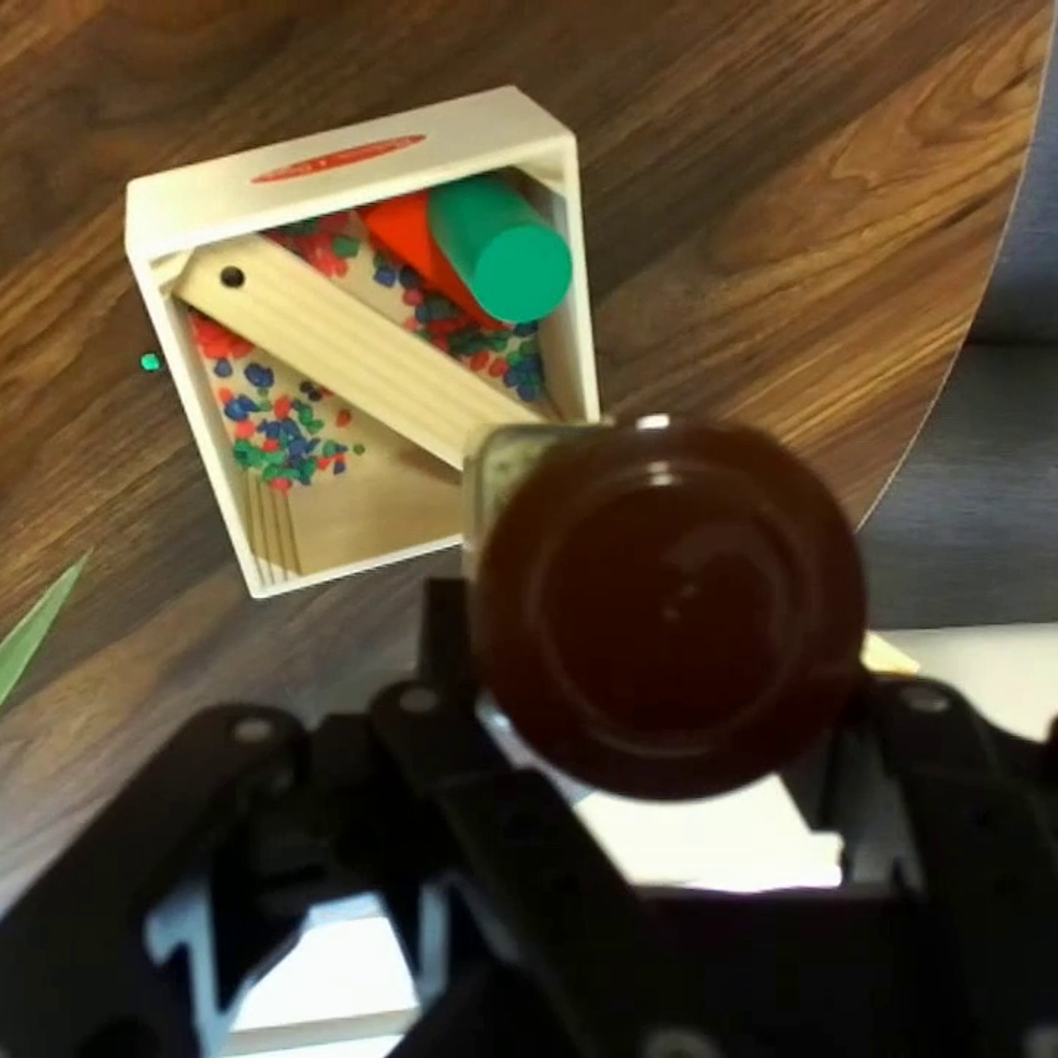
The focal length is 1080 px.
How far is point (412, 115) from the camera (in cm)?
35.1
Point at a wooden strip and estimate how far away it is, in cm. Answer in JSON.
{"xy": [285, 306], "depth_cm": 34.0}
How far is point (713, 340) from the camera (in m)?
0.428
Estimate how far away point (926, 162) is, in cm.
40.1
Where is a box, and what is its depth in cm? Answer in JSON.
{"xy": [337, 512], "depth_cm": 41.0}
